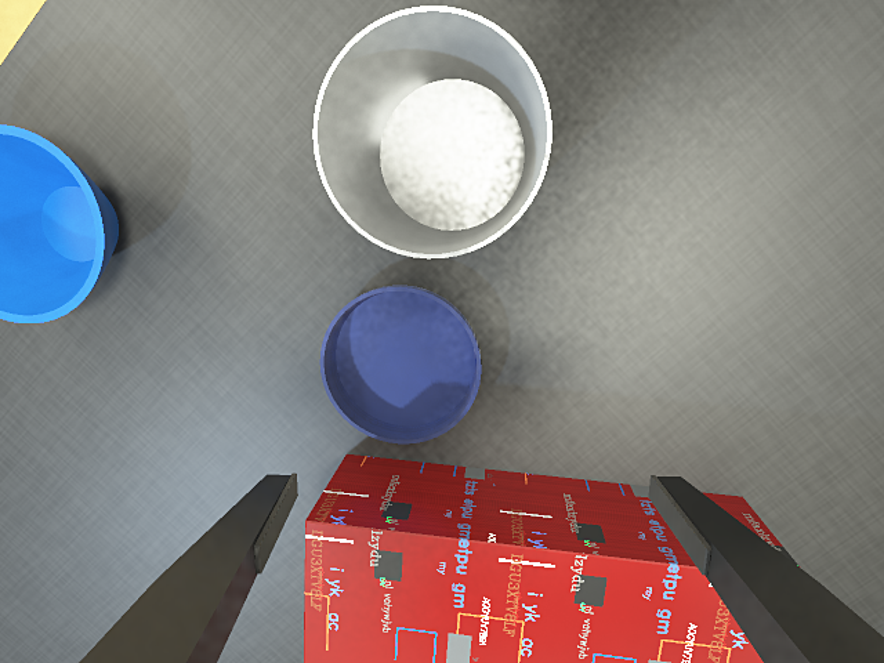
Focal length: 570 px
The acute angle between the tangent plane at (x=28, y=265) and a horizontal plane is 61°.
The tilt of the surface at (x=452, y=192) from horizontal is 0°.
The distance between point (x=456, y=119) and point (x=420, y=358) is 0.143 m.
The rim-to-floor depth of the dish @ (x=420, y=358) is 0.018 m.
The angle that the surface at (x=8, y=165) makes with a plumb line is 28°.
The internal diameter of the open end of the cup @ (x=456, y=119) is 0.094 m.
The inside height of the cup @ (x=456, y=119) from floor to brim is 0.100 m.
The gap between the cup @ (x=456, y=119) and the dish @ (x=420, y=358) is 0.032 m.
